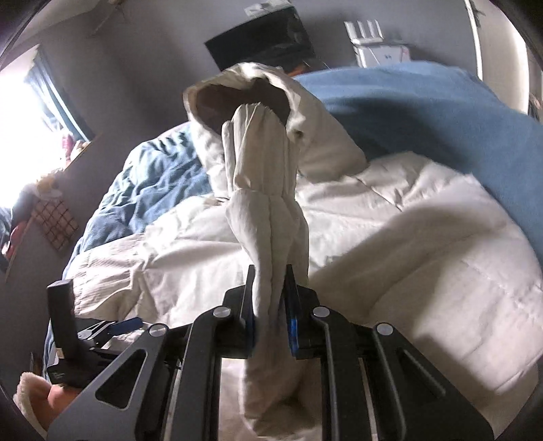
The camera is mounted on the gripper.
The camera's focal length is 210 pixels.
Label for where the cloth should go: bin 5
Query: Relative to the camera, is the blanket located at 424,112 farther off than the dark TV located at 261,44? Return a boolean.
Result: False
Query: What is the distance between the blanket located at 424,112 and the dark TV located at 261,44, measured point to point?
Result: 1306 millimetres
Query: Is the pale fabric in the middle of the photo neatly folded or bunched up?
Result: It is bunched up.
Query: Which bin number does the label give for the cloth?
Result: The label gives bin 5.
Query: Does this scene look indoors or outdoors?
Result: It looks indoors, in a room.
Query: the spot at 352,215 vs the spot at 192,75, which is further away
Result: The spot at 192,75
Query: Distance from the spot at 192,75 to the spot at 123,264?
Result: 1728 millimetres
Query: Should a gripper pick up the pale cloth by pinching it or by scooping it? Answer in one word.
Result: Pinching
